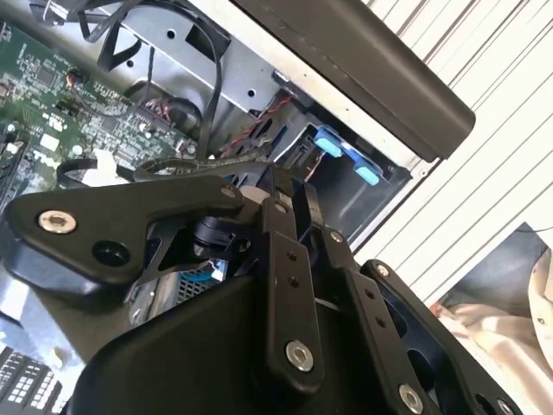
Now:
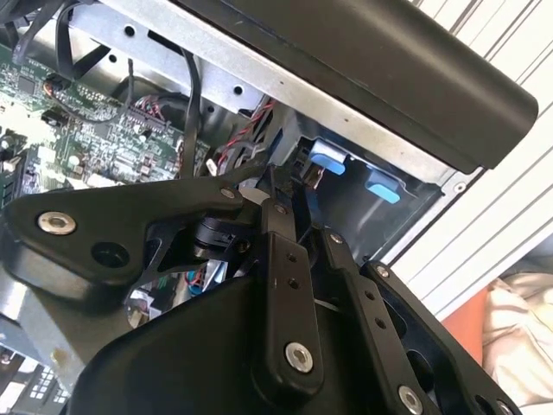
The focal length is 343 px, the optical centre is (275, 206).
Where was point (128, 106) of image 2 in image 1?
[139, 105]
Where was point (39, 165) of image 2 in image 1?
[39, 152]
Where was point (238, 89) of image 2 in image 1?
[251, 92]
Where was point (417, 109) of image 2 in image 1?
[397, 107]
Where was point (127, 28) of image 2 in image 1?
[169, 32]
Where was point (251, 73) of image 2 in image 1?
[284, 65]
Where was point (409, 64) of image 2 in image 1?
[394, 73]
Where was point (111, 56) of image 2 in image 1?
[129, 62]
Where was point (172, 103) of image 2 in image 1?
[180, 106]
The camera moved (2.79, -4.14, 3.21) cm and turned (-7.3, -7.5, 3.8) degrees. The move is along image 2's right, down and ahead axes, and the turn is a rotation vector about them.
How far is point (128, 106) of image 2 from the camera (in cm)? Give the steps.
Match in image 1: (139, 105)
Lens distortion: small
With the camera's turn undone = (139, 105) rotated by (7.3, 7.5, -3.8) degrees = (176, 69)
Parallax in x = 176 − 128 = 48 px
Pixels from centre = 176 − 275 = -99 px
Depth = (focal length × move right − pixels from centre × move ahead) / parallax = (343 × 2.79 − (-99) × 3.21) / 48 = (956.97 − (-317.79)) / 48 = 1274.76 / 48 = 26.6 cm
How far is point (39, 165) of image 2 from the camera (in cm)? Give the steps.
Match in image 1: (39, 152)
Lens distortion: small
With the camera's turn undone = (39, 152) rotated by (7.3, 7.5, -3.8) degrees = (91, 126)
Parallax in x = 91 − 39 = 52 px
Pixels from centre = 91 − 275 = -184 px
Depth = (focal length × move right − pixels from centre × move ahead) / parallax = (343 × 2.79 − (-184) × 3.21) / 52 = (956.97 − (-590.64)) / 52 = 1547.61 / 52 = 29.8 cm
